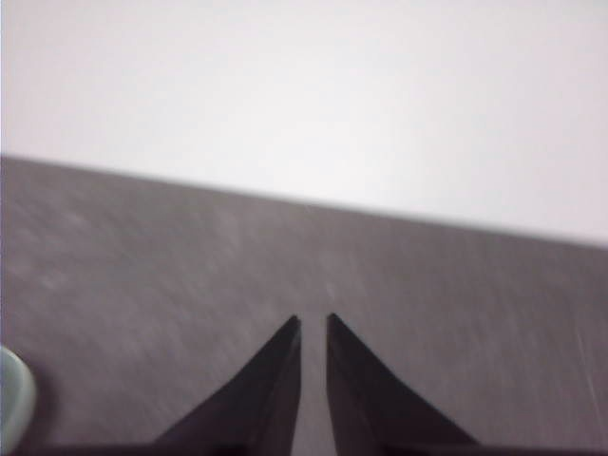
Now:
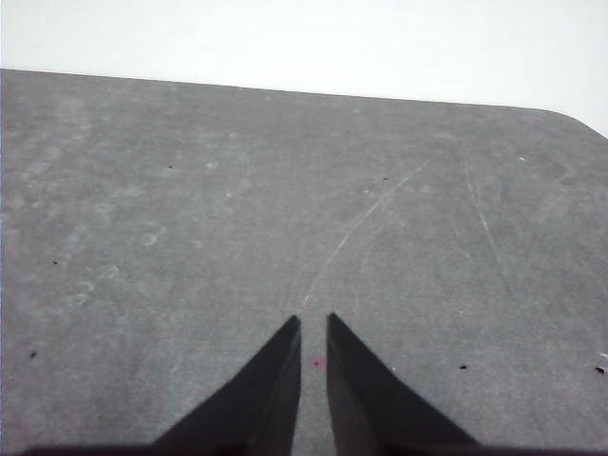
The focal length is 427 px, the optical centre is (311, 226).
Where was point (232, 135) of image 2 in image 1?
[354, 262]
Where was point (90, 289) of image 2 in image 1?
hidden
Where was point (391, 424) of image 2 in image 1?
on the gripper
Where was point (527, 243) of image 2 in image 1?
out of view
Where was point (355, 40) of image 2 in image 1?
[476, 180]
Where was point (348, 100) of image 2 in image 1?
[464, 229]
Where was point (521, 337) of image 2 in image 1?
out of view
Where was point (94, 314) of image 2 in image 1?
hidden
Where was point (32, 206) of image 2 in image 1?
[199, 320]
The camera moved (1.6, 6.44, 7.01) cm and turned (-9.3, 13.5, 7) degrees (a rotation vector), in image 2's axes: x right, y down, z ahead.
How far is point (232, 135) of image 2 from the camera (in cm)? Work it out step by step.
Same point in image 1: (354, 262)
Lens distortion: small
Corrected for the turn = (354, 262) rotated by (9.3, -13.5, -7) degrees = (253, 193)
Disparity in y = 193 - 135 = 58 px
Pixels from centre = 193 - 226 = -33 px
Depth = (focal length · move down - pixels from centre · move ahead) / disparity = (427 · 6.44 - (-33) · 7.01) / 58 = (2749.88 - (-231.33)) / 58 = 2981.21 / 58 = 51.4 cm
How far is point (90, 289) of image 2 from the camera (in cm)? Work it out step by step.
Same point in image 1: hidden, so can't triangulate
Depth ≈ 28.4 cm
